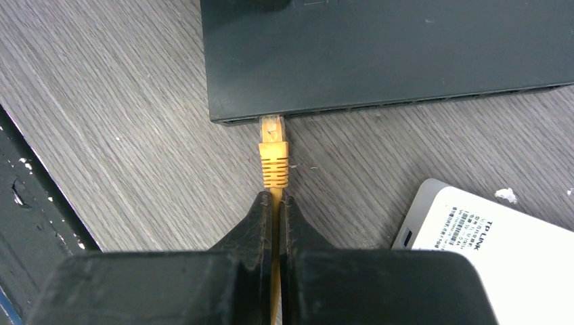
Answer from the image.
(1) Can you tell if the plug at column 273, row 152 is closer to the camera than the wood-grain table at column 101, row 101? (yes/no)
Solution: Yes
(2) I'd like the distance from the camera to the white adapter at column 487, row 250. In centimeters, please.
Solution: 12
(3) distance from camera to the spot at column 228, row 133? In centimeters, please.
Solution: 16
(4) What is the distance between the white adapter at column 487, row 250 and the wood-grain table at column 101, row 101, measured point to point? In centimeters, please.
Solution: 20
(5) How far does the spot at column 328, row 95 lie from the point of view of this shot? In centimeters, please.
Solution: 12
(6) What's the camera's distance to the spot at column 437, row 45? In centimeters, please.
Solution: 12
